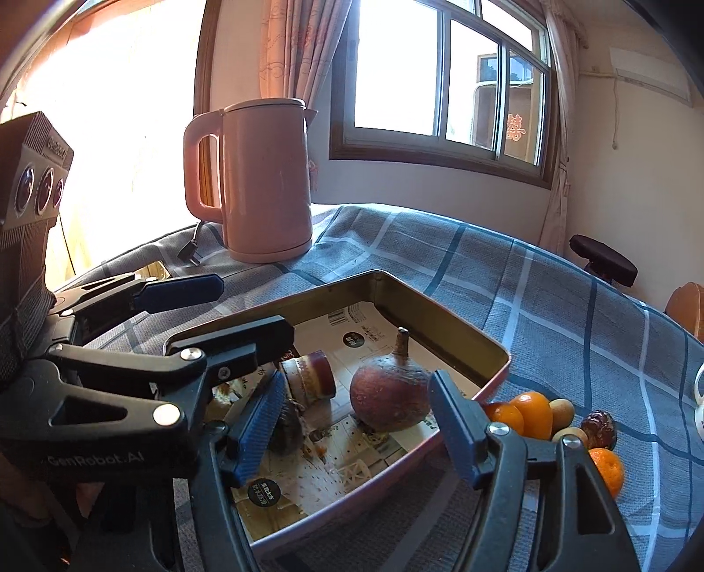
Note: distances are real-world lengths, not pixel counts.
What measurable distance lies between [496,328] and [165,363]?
0.275 metres

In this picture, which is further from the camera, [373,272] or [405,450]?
[373,272]

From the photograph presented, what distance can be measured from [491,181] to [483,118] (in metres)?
0.425

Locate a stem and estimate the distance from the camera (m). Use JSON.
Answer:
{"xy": [401, 344], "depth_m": 0.160}

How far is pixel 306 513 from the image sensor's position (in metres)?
0.112

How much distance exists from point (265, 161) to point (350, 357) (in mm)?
270

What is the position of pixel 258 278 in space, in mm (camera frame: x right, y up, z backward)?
(-118, 30, -315)

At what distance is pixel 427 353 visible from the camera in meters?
0.221

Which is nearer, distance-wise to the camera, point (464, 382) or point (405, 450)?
point (405, 450)

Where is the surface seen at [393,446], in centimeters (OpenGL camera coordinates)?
(2.4, -9.0, -15.1)

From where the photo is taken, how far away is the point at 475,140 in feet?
4.333

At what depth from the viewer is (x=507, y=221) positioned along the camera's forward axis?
1.619 m

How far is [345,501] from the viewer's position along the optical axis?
0.085 meters

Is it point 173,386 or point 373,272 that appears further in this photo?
point 373,272

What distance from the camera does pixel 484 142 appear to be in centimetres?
134.9

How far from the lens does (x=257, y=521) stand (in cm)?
10.3

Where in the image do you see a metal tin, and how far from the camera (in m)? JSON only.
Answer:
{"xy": [444, 314], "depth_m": 0.203}

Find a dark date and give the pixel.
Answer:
[598, 429]

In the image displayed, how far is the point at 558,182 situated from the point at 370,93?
1673 mm

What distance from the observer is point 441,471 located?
13.5 centimetres

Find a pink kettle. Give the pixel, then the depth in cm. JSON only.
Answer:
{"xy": [259, 181], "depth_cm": 31.6}
